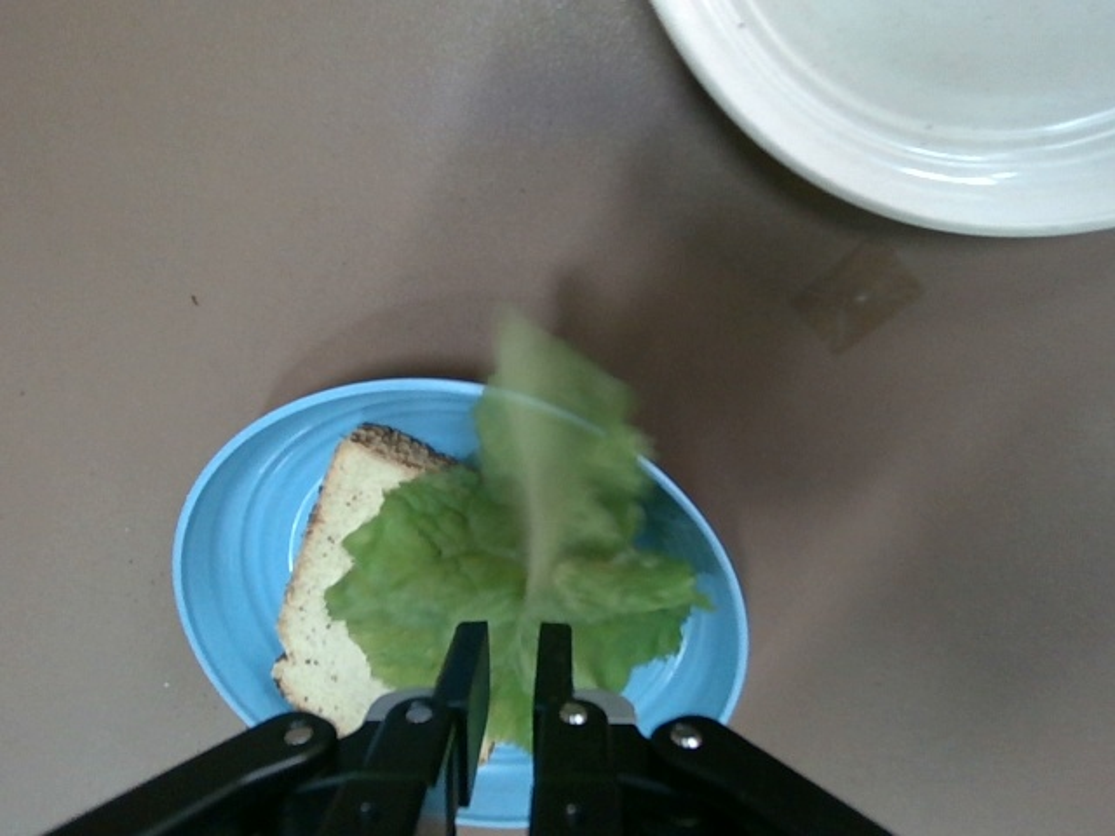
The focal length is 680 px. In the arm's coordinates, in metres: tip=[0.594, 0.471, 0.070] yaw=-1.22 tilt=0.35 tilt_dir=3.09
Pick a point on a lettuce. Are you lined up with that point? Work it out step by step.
Lettuce: at (516, 540)
Spot straight below the gripper: (536, 591)
Gap right in the picture ≈ -0.007 m
Gap up in the picture ≈ 0.009 m
Picture right, in the arm's axes = (cos(yaw), sin(yaw)) = (cos(-1.22), sin(-1.22)) = (0.344, -0.939)
Picture up, in the arm's axes = (-sin(yaw), cos(yaw)) = (0.939, 0.344)
Move = gap right * picture right + gap up * picture up = -0.007 * (0.344, -0.939) + 0.009 * (0.939, 0.344) = (0.006, 0.010) m
Target = tip + move = (0.594, 0.471) + (0.006, 0.010) = (0.600, 0.481) m
Distance to move = sqrt(0.006^2 + 0.010^2) = 0.012 m
Lined up (within 0.02 m)? 0.012 < 0.02, so yes
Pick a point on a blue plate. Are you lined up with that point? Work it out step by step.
Blue plate: at (241, 523)
Spot straight below the gripper: (536, 591)
Gap right in the picture ≈ -0.105 m
Gap up in the picture ≈ -0.003 m
Picture right, in the arm's axes = (cos(yaw), sin(yaw)) = (cos(-1.22), sin(-1.22)) = (0.344, -0.939)
Picture up, in the arm's axes = (-sin(yaw), cos(yaw)) = (0.939, 0.344)
Move = gap right * picture right + gap up * picture up = -0.105 * (0.344, -0.939) + (-0.003) * (0.939, 0.344) = (-0.039, 0.098) m
Target = tip + move = (0.594, 0.471) + (-0.039, 0.098) = (0.555, 0.569) m
Distance to move = sqrt((-0.039)^2 + 0.098^2) = 0.105 m
Lined up (within 0.02 m)? 0.105 >= 0.02, so no
